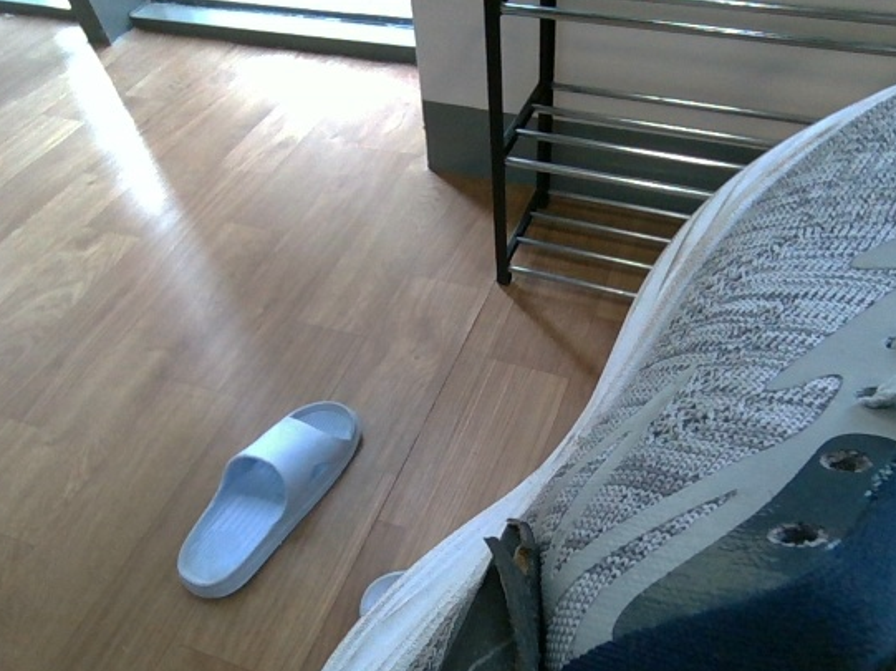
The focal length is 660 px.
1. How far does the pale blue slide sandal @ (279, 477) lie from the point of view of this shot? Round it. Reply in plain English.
The pale blue slide sandal @ (279, 477) lies at roughly 71 cm from the camera.
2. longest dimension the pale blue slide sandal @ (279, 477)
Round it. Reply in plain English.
The estimated length of the pale blue slide sandal @ (279, 477) is 24 cm.
